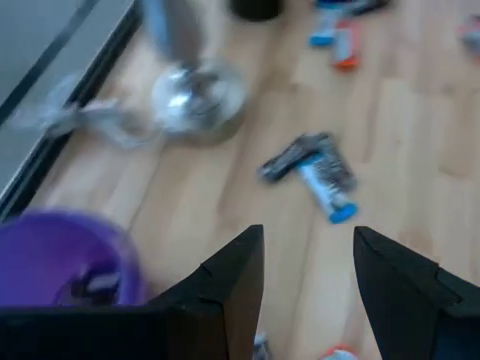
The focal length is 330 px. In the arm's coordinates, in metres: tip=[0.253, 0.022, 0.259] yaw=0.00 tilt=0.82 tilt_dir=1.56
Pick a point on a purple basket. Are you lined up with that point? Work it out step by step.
Purple basket: pixel (21, 264)
Going straight down, the gripper lands at: (287, 314)
Error right in the picture ≈ -0.252 m
Error up in the picture ≈ 0.036 m
Picture right, in the arm's axes = (cos(yaw), sin(yaw)) = (cos(0.00), sin(0.00)) = (1.000, 0.000)
Picture up, in the arm's axes = (-sin(yaw), cos(yaw)) = (0.000, 1.000)
Move = error right × picture right + error up × picture up = -0.252 × (1.000, 0.000) + 0.036 × (0.000, 1.000) = (-0.252, 0.036) m
Target = tip + move = (0.253, 0.022) + (-0.252, 0.036) = (0.001, 0.058) m
Length of the move = √((-0.252)² + 0.036²) = 0.255 m
Lined up (within 0.02 m)? 0.255 ≥ 0.02, so no
